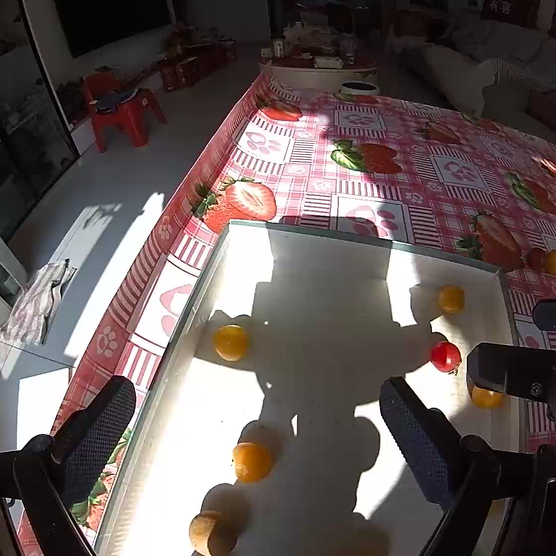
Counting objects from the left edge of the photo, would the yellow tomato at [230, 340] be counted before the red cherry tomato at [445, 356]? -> yes
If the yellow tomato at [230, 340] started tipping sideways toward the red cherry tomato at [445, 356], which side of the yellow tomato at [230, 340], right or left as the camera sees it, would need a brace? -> right
